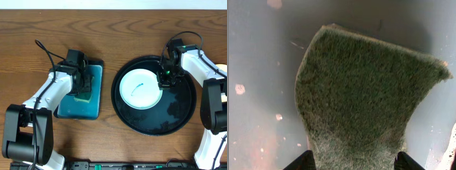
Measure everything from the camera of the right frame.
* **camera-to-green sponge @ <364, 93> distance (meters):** 0.089
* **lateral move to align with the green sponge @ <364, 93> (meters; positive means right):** 0.006
